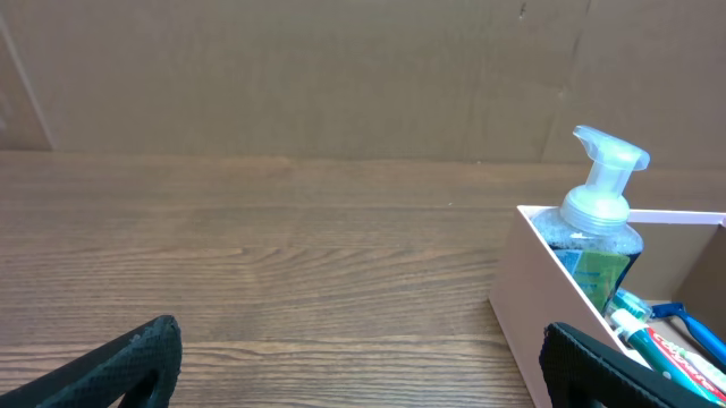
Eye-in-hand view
Which direction along each gripper axis, and how far, to get the fingertips on the toothpaste tube @ [661, 356] (m)? Digits only. Count right and up and forward as positive. -> (0.229, -0.155, 0.131)
